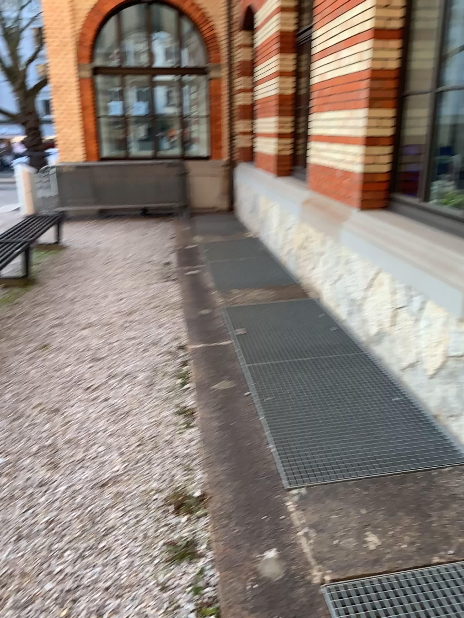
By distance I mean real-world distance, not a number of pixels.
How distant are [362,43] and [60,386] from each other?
141 inches

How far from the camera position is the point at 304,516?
7.19 ft

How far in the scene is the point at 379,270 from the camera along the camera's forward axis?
12.7ft

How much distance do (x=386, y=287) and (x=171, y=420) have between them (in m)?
1.85

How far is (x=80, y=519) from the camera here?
2.25m

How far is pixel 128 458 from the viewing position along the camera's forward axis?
2666 mm

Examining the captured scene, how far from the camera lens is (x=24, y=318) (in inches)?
185

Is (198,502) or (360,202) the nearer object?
(198,502)

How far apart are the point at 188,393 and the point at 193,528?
1183 millimetres

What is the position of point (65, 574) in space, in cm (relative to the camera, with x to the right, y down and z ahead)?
(-63, 104, 195)

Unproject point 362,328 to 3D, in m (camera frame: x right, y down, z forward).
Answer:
(1.04, 0.21, 4.07)

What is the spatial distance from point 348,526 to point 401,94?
3370 millimetres

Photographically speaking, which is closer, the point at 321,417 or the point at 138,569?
the point at 138,569

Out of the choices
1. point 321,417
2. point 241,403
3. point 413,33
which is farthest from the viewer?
point 413,33

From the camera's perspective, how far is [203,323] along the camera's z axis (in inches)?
174

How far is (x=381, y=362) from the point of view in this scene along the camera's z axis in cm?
351

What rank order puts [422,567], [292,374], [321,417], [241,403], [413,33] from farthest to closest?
[413,33], [292,374], [241,403], [321,417], [422,567]

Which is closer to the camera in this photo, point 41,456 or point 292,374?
point 41,456

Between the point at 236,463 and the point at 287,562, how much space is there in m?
0.67

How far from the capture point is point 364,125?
426cm

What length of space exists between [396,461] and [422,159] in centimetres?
242

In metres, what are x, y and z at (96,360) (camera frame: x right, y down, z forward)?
(-1.00, 0.43, 3.82)

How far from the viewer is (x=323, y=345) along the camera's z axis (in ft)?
12.6
